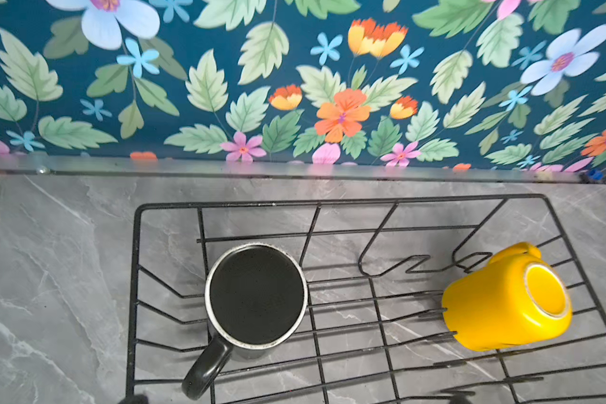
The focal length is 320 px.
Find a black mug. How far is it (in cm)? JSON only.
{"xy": [254, 294], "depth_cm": 24.7}
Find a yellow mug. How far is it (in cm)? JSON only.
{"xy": [506, 299], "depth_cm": 30.5}
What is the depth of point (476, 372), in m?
0.391
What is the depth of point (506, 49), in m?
0.362
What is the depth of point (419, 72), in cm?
37.4
